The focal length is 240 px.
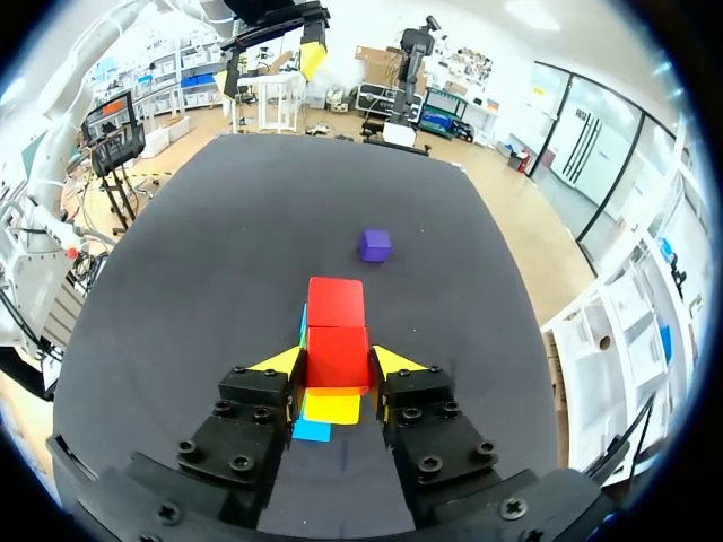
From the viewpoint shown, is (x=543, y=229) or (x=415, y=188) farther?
(x=543, y=229)

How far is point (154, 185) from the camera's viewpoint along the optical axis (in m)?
1.504

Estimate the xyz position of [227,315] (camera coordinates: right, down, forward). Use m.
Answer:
(-0.127, 0.056, 0.229)

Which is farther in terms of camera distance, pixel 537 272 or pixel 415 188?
pixel 537 272

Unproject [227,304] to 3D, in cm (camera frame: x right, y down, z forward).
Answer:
(-13.0, 4.5, 23.8)

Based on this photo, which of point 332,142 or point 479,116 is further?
point 479,116

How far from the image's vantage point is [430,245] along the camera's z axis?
0.346m

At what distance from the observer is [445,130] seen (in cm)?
322.1

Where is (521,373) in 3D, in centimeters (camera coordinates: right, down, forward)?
(22.7, 14.3, 22.3)

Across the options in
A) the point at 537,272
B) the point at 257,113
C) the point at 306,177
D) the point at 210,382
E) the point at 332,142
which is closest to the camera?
the point at 210,382

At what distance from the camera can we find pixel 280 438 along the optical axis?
0.057 metres

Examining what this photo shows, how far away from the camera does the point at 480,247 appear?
36.4 centimetres

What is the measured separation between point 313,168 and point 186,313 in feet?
1.127

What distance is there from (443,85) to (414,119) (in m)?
1.129

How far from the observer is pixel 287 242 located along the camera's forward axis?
30.8 cm

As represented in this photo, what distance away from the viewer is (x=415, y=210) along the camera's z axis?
39.7 centimetres

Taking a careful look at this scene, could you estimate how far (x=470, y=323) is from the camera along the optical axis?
26.5 centimetres

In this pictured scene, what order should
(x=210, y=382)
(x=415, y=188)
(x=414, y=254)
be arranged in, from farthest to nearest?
1. (x=415, y=188)
2. (x=414, y=254)
3. (x=210, y=382)

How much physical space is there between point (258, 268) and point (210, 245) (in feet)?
0.271

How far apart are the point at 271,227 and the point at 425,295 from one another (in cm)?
22.5

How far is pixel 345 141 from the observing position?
54.8 centimetres

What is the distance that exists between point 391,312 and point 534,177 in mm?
4549

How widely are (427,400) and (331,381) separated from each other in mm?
43
